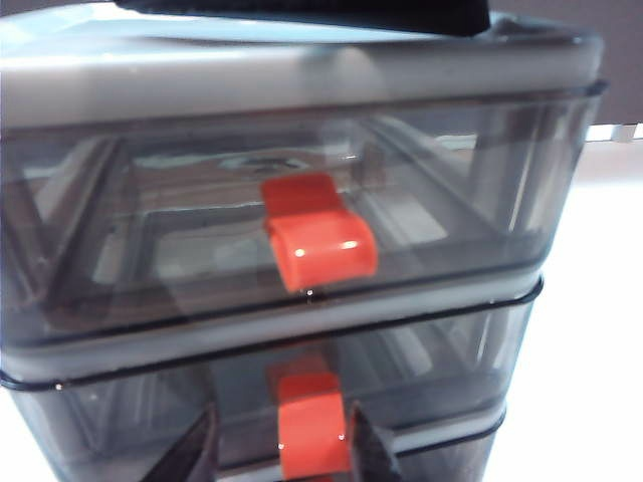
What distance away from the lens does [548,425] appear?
7.60 inches

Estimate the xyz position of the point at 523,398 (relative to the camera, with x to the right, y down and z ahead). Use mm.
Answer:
(87, 70, 206)

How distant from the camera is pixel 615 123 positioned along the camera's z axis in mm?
504

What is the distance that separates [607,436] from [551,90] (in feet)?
0.527

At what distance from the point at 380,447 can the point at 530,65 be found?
7.7cm

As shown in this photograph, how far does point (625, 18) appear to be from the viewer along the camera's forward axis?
1.431ft

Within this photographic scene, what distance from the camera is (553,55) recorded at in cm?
8.9

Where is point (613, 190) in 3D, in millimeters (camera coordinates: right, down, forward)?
(252, -46, 408)

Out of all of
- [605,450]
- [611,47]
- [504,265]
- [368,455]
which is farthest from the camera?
[611,47]

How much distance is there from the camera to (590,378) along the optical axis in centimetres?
21.5

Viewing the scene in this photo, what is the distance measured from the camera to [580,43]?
3.62 inches

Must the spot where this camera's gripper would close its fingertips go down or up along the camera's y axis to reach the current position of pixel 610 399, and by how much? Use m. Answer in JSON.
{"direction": "down", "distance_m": 0.032}

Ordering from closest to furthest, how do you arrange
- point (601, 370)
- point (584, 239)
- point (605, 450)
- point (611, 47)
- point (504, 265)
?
point (504, 265) < point (605, 450) < point (601, 370) < point (584, 239) < point (611, 47)

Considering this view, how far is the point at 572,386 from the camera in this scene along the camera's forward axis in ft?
0.693

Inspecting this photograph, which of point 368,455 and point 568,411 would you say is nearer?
point 368,455

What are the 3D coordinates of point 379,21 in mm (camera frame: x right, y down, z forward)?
(11, -47, 98)

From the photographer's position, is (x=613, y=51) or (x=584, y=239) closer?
(x=584, y=239)

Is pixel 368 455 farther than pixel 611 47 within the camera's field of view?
No

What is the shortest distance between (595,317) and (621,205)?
6.85 inches

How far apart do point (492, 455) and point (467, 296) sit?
0.104 m

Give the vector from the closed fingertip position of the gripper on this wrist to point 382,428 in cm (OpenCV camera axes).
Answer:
(2.4, 1.5, 3.4)

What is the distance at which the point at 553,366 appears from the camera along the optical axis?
222mm

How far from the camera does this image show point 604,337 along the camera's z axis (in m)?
0.239

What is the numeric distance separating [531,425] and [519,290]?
0.347 feet

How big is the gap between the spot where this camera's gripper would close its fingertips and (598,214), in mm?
356

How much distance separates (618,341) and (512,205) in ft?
0.591
